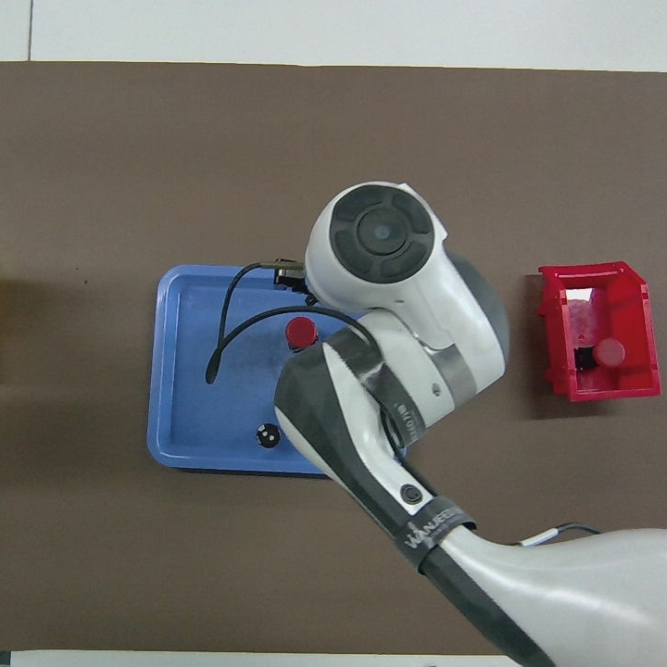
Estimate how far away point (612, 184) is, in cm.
88.2
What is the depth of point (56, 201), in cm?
88.0
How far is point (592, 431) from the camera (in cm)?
84.2
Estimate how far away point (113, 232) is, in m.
0.878
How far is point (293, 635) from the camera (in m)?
0.812
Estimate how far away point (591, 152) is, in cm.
88.6
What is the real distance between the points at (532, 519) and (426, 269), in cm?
56.8
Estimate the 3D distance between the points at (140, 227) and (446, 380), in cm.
58.0
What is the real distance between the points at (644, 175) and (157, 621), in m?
0.889
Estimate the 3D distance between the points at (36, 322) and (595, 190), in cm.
78.8
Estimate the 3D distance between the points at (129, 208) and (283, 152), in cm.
22.9
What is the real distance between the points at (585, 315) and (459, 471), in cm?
27.0
